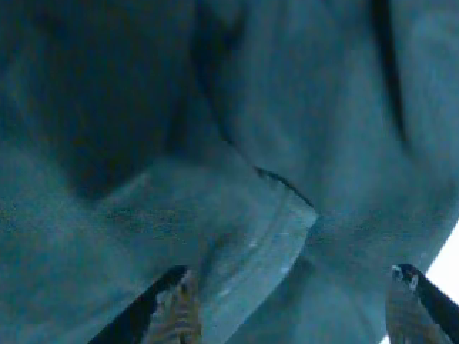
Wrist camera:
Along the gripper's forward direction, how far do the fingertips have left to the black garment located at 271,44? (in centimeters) 14.8 cm.
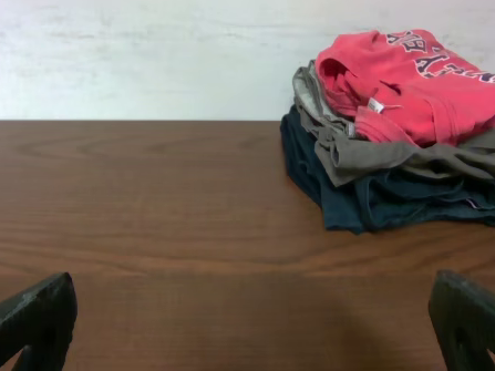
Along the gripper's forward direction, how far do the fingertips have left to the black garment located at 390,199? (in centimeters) 24.1 cm.
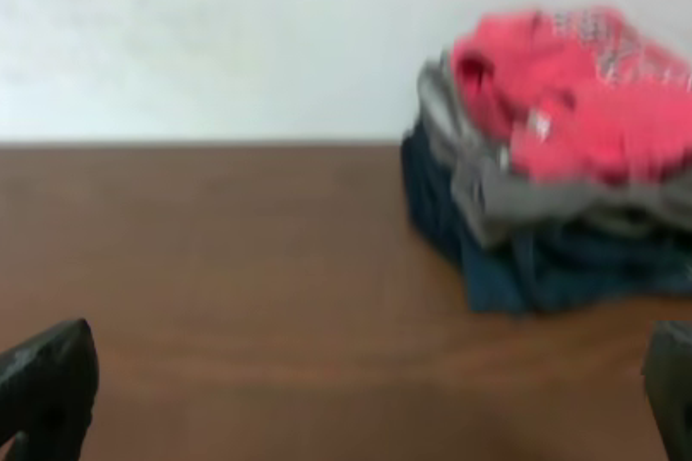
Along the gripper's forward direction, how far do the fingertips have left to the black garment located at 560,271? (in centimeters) 23.0 cm.
